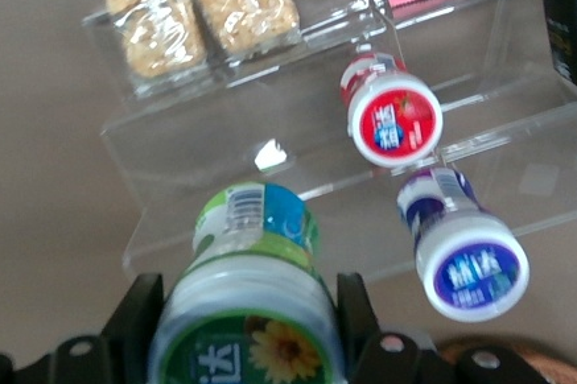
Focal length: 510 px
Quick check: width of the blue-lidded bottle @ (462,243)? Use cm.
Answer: about 5.0 cm
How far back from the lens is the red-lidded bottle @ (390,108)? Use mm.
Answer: about 300 mm
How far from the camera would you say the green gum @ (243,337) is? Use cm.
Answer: about 13.2 cm
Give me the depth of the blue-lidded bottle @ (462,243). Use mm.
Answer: about 258 mm
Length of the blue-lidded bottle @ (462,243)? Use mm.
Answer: about 95 mm
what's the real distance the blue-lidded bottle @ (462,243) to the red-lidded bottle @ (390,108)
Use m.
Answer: about 0.086 m
